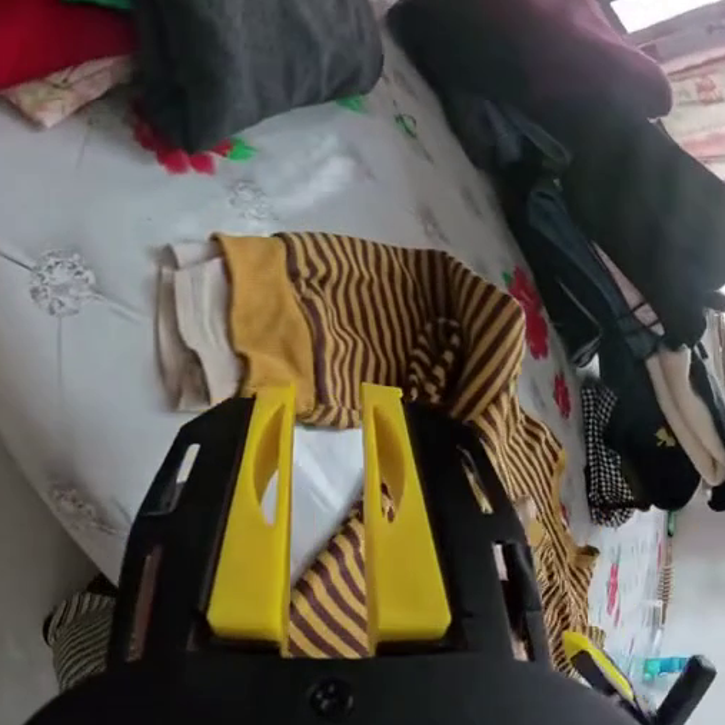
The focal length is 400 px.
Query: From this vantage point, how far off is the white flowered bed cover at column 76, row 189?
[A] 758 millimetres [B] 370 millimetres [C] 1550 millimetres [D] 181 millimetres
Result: D
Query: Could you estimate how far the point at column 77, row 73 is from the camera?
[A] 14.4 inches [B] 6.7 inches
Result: B
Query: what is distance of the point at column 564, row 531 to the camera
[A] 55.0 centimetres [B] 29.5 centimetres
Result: A
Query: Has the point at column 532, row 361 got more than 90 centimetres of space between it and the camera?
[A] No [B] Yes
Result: A
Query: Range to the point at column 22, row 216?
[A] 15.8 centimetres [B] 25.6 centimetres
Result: A
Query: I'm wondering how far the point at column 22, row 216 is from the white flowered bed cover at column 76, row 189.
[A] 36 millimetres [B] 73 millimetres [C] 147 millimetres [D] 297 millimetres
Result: A
